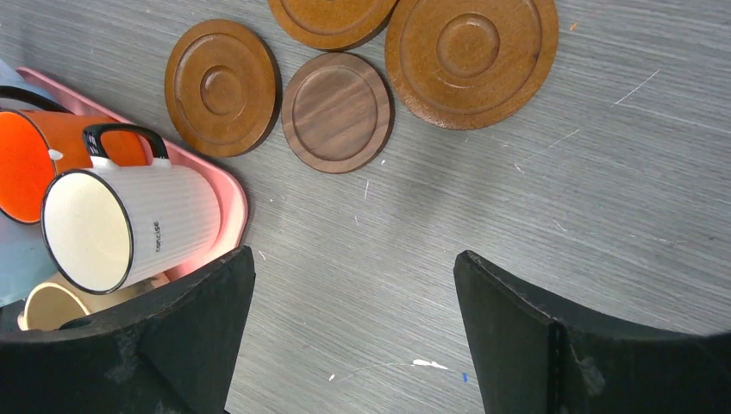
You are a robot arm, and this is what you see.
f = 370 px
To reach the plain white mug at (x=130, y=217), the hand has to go left.
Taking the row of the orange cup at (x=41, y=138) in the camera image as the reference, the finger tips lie below it.
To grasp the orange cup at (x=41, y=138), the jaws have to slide left.
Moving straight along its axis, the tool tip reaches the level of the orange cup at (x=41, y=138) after 0.13 m.
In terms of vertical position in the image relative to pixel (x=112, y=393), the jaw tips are further up.
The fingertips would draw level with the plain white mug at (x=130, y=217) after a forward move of 0.07 m.
